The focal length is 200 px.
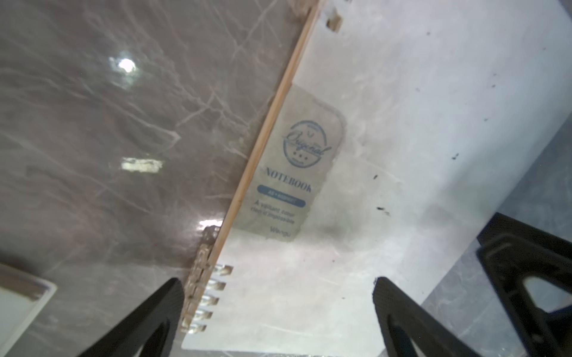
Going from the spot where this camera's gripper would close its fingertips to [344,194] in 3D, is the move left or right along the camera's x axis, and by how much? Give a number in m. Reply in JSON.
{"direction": "right", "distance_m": 0.035}

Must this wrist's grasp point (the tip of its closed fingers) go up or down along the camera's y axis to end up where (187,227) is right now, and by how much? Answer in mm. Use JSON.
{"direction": "up", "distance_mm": 27}

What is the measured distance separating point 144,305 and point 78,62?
8.5cm

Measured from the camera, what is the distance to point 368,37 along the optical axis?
8.3 cm

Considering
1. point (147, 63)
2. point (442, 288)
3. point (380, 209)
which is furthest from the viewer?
point (442, 288)

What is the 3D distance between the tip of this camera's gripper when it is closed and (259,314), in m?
0.046

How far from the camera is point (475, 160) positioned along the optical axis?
114 mm

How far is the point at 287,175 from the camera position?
98mm

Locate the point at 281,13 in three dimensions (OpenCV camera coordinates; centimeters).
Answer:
(0.1, -5.8, 7.6)

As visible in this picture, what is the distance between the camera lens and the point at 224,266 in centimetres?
10.9

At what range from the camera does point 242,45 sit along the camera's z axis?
77mm

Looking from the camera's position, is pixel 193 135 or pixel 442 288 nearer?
pixel 193 135

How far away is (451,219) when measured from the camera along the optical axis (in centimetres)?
13.0

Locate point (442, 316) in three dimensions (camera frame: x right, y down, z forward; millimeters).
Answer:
(140, 113, 172)

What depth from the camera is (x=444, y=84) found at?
0.095 metres

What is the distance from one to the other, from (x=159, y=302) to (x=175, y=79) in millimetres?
80

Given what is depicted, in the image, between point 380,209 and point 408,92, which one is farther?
point 380,209

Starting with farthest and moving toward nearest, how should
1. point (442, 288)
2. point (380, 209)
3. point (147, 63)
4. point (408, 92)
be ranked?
point (442, 288) > point (380, 209) > point (408, 92) > point (147, 63)

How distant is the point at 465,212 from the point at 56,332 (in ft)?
0.802

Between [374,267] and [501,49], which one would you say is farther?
[374,267]

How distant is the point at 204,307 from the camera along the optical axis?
115 mm

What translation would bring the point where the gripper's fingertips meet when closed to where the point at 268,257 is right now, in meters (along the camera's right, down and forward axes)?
(-0.006, -0.008, 0.017)

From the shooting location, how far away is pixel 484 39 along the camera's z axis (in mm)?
92

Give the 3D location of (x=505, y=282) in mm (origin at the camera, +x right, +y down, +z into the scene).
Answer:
(100, 44, 89)

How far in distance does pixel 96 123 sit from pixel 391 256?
0.551 ft

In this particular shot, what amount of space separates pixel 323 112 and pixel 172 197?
78 millimetres

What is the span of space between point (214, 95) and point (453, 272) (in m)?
0.202
